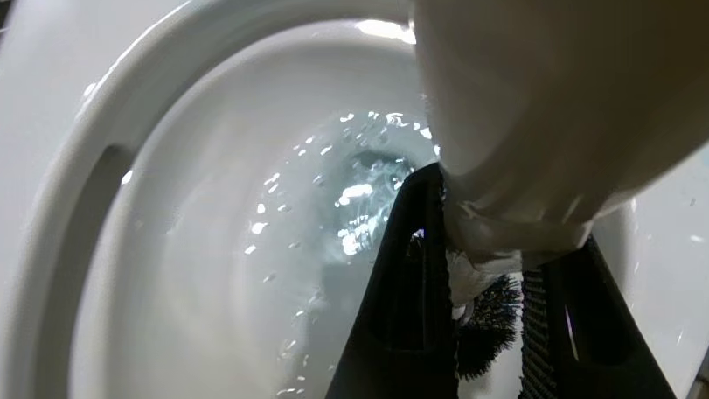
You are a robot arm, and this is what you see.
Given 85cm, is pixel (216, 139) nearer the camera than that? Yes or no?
Yes
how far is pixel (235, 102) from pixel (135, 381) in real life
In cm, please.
Approx. 18.0cm
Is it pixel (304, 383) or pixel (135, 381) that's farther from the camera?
Pixel (304, 383)
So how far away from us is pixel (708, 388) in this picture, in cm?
Approx. 65.1cm
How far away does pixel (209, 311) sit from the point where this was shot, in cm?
Approx. 40.4cm
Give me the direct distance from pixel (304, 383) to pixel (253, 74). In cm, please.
Approx. 22.0cm
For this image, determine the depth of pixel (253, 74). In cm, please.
Approx. 36.0cm
